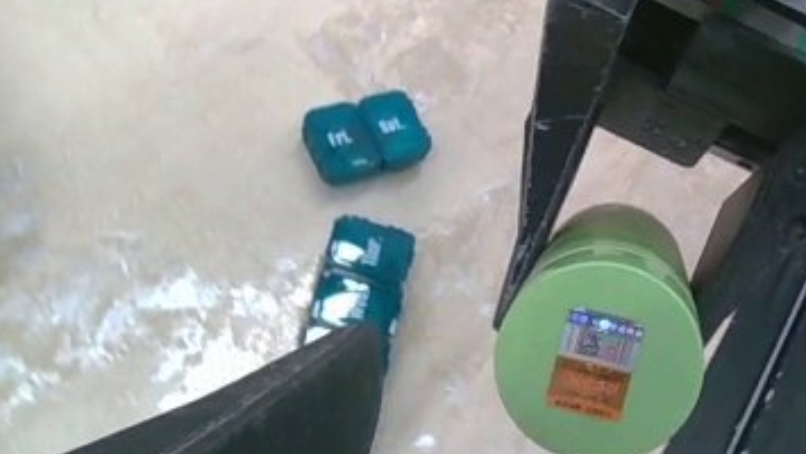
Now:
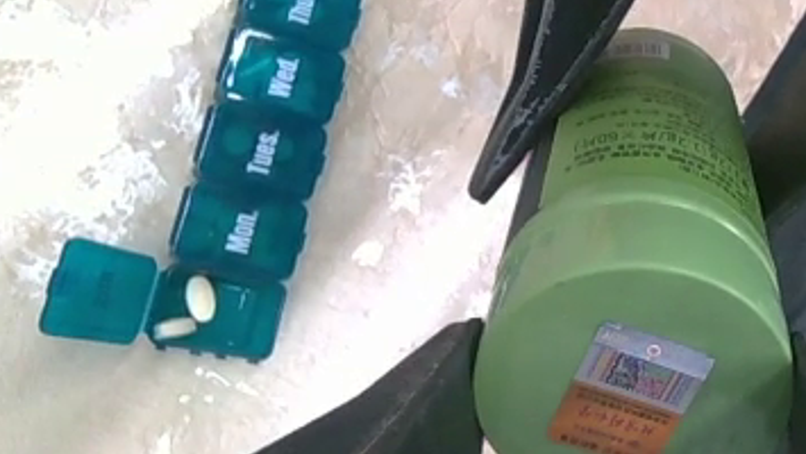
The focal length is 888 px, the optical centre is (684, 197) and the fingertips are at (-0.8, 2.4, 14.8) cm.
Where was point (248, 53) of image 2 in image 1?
[331, 287]
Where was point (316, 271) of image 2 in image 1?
out of view
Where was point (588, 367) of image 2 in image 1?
[565, 343]
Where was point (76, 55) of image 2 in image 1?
[211, 303]
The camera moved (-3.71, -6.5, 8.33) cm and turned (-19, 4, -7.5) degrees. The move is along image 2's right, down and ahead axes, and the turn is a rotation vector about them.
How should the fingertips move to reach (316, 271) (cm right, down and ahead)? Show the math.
Same point in image 1: out of view, so can't triangulate
Depth by eye ~ 33.2 cm
Right of the camera = (x - centre x) * depth / focal length = (316 - 684) * 33.2 / 888 = -13.8 cm
Down from the camera = (y - centre y) * depth / focal length = (271 - 197) * 33.2 / 888 = 2.8 cm
Offset = (right, down, depth) - fingertips = (-13.8, 2.8, 33.2) - (-0.8, 2.4, 14.8) = (-13.0, 0.4, 18.4) cm
Would the fingertips close on that exact spot? no
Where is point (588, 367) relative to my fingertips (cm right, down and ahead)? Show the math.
Same point in image 1: (565, 343)
Lens distortion: small
With the camera's turn undone = (565, 343) rotated by (19, -4, 7.5) degrees = (501, 25)
Shift in y = 25 - 367 = -342 px
Pixels from centre = 25 - 197 = -172 px
Depth = (focal length * move down - pixels from centre * move ahead) / shift = (888 * (-6.5) - (-172) * 8.33) / (-342) = (-5772 - (-1432.76)) / (-342) = -4339.24 / (-342) = 12.7 cm
Right of the camera = (x - centre x) * depth / focal length = (588 - 684) * 12.7 / 888 = -1.4 cm
Down from the camera = (y - centre y) * depth / focal length = (367 - 197) * 12.7 / 888 = 2.4 cm
Offset = (right, down, depth) - fingertips = (-1.4, 2.4, 12.7) - (-0.8, 2.4, 14.8) = (-0.6, 0.0, -2.1) cm
Would the fingertips close on that exact spot? maybe
